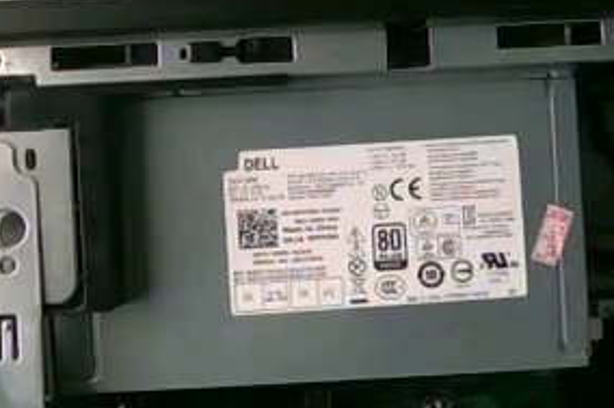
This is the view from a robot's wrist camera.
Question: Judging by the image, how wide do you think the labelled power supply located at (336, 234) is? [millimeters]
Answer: 77

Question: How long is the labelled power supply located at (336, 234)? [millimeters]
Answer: 112

